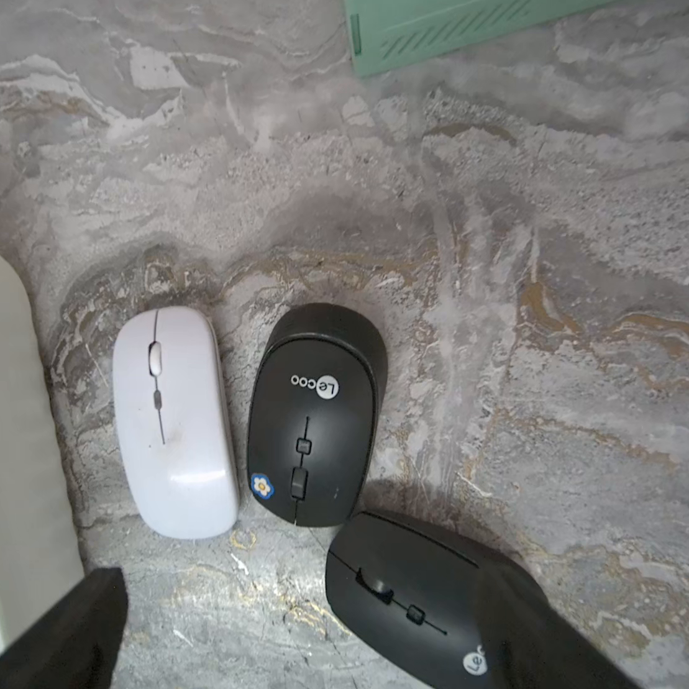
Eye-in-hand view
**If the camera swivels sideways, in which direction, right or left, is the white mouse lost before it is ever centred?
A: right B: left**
A: right

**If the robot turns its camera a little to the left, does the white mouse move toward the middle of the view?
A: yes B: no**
A: yes

